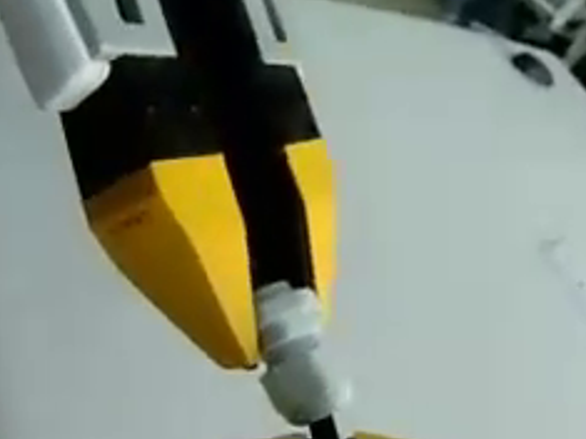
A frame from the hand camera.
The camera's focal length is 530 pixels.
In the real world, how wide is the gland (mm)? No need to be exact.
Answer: 15 mm
